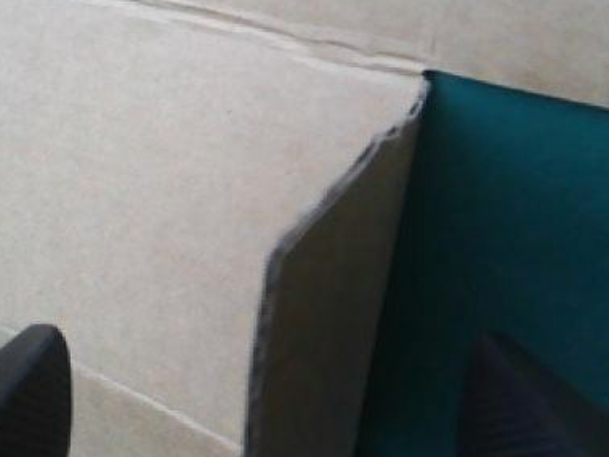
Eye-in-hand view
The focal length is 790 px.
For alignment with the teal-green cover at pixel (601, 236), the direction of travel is right.
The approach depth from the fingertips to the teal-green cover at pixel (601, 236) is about 1in.
